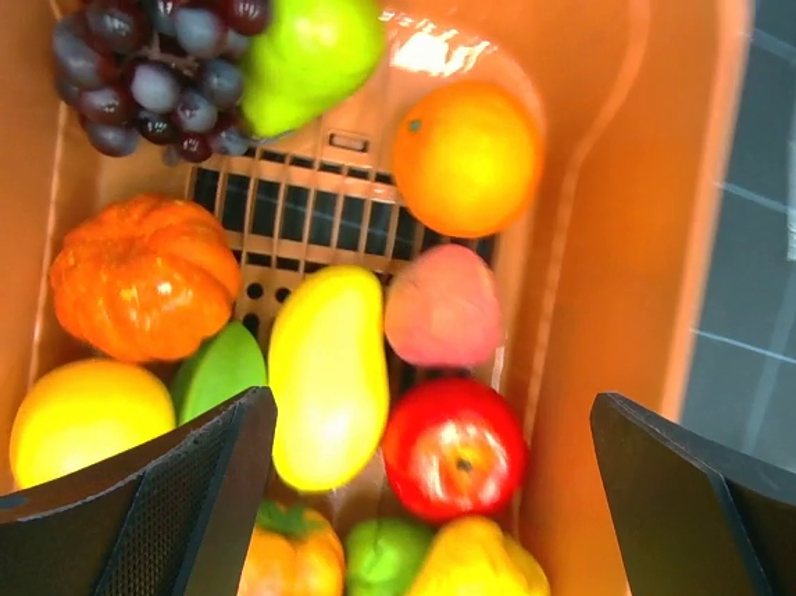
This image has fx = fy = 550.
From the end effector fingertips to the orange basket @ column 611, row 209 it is 6.4 inches.
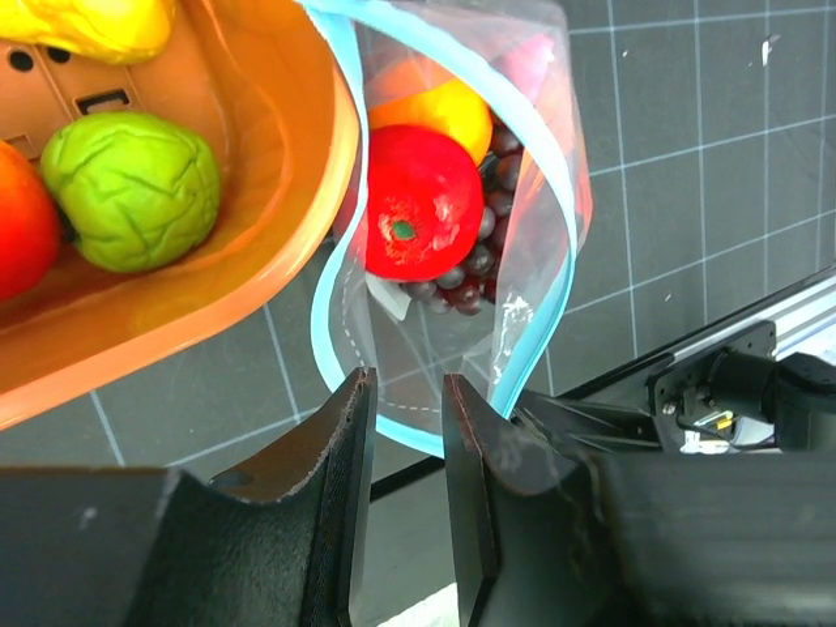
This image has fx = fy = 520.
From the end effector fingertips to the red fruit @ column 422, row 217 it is 4.1 inches.
